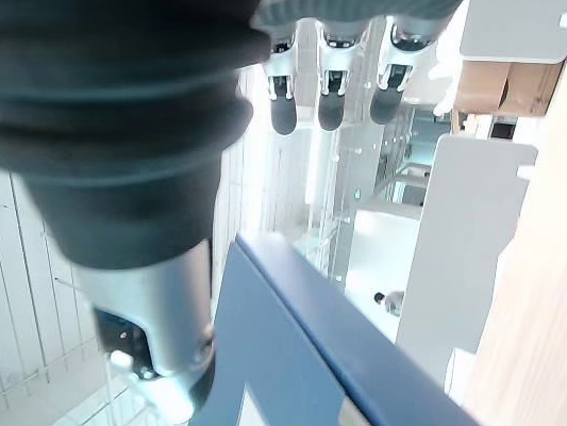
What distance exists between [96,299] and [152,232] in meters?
0.022

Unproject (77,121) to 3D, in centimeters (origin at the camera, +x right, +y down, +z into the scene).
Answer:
(-3.1, -1.4, 4.9)

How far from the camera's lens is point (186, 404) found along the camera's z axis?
0.272ft

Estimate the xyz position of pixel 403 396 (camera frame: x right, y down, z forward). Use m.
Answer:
(0.034, 0.052, 0.097)

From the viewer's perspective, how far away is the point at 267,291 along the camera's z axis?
0.138m

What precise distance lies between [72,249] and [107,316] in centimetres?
1.7

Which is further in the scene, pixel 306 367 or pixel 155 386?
pixel 306 367

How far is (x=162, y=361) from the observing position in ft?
0.242

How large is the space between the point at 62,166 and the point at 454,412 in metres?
0.112

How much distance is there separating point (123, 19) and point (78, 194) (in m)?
0.029

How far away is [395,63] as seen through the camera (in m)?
0.151

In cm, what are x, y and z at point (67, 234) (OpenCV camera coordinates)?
(-4.1, 0.4, 6.1)

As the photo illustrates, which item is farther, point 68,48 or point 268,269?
point 268,269

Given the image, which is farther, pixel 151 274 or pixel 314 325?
pixel 314 325

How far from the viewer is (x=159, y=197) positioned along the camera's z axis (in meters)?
0.060

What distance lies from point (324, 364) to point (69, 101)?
98 millimetres

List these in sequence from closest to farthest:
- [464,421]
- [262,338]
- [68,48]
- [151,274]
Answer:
[68,48], [151,274], [464,421], [262,338]

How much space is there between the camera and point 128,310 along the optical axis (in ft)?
0.223

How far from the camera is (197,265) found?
0.071 m

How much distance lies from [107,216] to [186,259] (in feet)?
0.058

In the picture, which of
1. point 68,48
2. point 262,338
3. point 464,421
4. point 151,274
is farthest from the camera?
point 262,338

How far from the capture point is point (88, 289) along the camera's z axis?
68 mm

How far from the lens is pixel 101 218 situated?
0.058m
